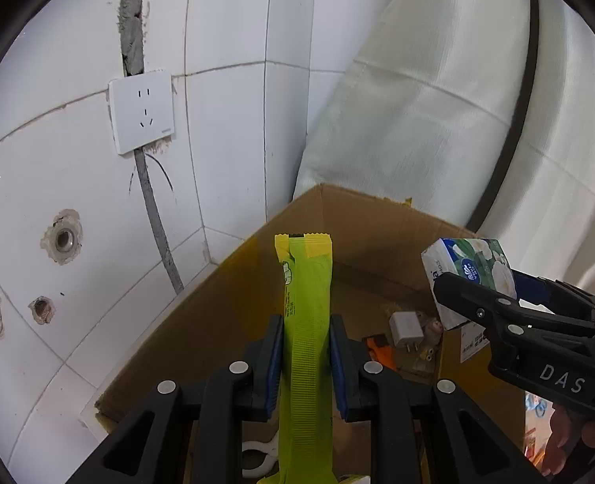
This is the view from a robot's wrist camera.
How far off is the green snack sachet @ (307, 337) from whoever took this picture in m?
Around 0.100 meters.

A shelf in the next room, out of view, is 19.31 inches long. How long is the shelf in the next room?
19.31 inches

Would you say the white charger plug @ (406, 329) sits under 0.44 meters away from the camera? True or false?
true

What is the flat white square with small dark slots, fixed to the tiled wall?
A wall power socket

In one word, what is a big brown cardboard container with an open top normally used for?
Storage

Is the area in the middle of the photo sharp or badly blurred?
It is fairly sharp, with details easy to make out.

